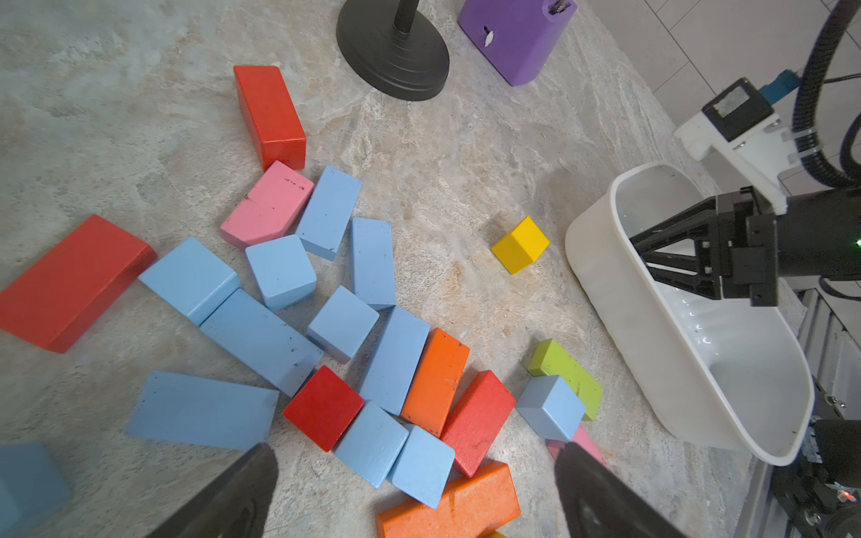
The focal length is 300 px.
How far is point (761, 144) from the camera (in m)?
0.22
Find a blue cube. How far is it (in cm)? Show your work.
Location: (342, 323)
Edges: (321, 309), (363, 341)
Span in the image = √((363 − 321)² + (341 − 309)²) = 53 px
Actual span ≈ 2.8 cm
Distance = focal length × actual span ÷ span in the image = 300 × 2.8 ÷ 53 = 15.8 cm
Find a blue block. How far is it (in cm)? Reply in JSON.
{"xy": [243, 327], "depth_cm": 16.1}
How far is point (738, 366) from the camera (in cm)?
30.8
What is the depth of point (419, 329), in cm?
19.7
